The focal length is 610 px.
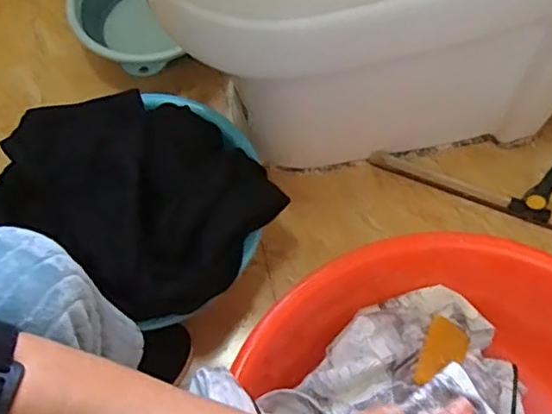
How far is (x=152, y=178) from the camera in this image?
774 mm

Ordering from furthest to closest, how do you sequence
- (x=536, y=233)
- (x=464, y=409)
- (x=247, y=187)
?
1. (x=536, y=233)
2. (x=247, y=187)
3. (x=464, y=409)

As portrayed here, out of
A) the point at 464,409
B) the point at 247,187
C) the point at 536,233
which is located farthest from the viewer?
the point at 536,233

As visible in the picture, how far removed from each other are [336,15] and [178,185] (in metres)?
0.304

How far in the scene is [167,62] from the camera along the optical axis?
3.165 ft

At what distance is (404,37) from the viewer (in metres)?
0.671

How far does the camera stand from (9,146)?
30.14 inches

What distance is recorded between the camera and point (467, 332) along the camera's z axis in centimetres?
78.6

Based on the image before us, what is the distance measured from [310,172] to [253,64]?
0.297 m

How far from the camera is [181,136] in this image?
0.796m

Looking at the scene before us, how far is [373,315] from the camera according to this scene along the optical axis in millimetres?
752

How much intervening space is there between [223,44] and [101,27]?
0.516 metres

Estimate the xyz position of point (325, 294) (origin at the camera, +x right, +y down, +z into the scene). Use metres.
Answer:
(0.059, 0.105, 0.727)

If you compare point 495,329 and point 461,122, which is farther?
point 461,122

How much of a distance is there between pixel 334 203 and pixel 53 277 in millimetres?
586

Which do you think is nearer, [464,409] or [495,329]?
[464,409]

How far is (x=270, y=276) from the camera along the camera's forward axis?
885mm

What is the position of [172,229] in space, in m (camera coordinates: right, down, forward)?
(-0.129, 0.028, 0.759)

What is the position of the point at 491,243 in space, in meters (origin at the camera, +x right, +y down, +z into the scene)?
(0.257, 0.044, 0.723)

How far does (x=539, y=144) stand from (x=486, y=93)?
0.567 feet

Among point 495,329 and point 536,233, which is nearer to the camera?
point 495,329

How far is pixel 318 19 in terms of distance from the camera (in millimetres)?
599

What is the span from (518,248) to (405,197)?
0.238m
